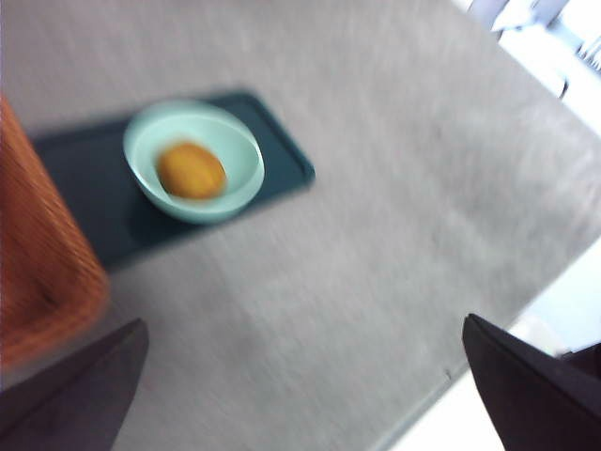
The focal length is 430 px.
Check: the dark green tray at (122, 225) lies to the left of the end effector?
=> yes
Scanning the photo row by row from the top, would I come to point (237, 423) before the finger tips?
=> no
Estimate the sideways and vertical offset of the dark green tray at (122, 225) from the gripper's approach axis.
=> left 17.0 centimetres / down 6.5 centimetres
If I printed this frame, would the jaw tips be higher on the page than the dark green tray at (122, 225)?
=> no
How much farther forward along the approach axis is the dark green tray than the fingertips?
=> 26.0 centimetres
